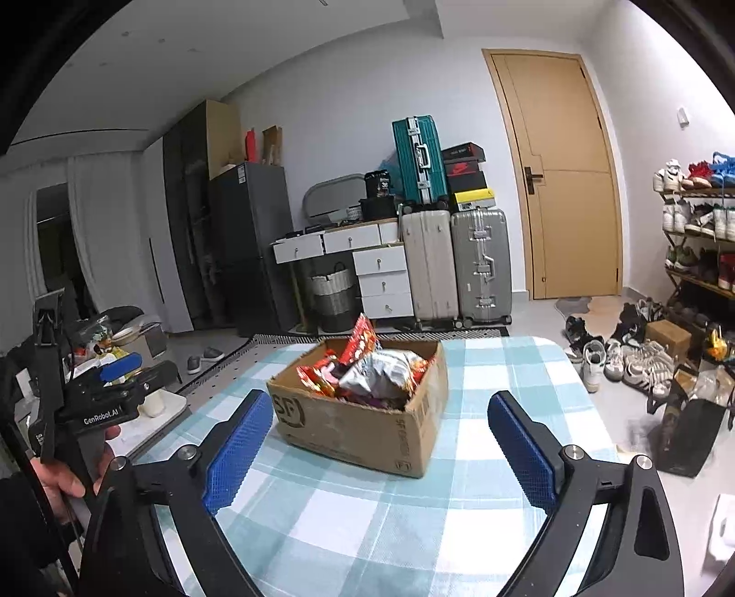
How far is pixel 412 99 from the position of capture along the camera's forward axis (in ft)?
6.279

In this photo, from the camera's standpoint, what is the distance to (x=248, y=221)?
2.114 meters

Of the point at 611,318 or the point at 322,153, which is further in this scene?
the point at 322,153

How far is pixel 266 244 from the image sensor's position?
2218mm

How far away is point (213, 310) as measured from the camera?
272.0 centimetres

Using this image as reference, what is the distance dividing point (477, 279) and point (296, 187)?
6.150 feet

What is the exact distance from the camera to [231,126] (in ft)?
7.303

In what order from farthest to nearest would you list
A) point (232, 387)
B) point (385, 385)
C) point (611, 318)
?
point (611, 318), point (232, 387), point (385, 385)

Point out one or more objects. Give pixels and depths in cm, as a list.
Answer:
- silver bag (381, 372): 32.5 cm
- red bag (363, 342): 42.8 cm

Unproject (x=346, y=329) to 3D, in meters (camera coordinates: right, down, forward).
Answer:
(-0.286, 0.098, 2.328)

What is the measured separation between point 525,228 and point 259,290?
93.16 inches

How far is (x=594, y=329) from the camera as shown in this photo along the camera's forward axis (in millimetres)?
1530

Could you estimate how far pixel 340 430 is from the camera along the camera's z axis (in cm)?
32.7

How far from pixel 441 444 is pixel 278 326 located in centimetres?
225.7

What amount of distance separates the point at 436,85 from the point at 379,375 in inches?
102.93

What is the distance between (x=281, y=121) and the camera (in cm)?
223.1

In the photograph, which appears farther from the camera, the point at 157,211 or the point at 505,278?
the point at 157,211

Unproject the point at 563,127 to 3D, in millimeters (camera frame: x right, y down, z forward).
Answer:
(1592, -1651, 1647)
